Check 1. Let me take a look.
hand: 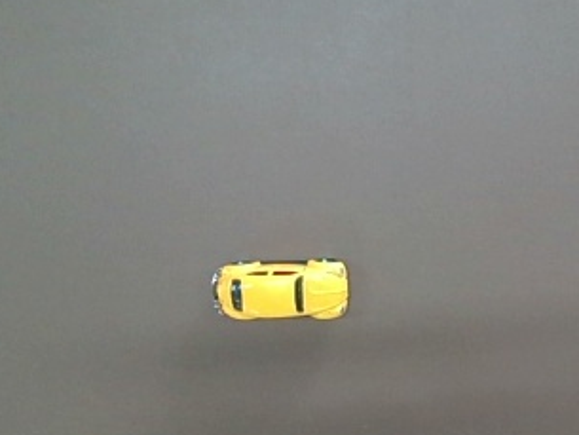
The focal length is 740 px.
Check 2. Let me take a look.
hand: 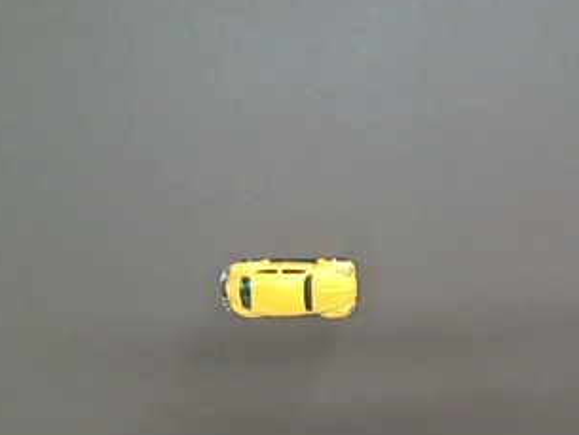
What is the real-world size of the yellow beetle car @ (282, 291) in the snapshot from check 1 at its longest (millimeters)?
Along its longest axis, the yellow beetle car @ (282, 291) in the snapshot from check 1 measures 110 mm.
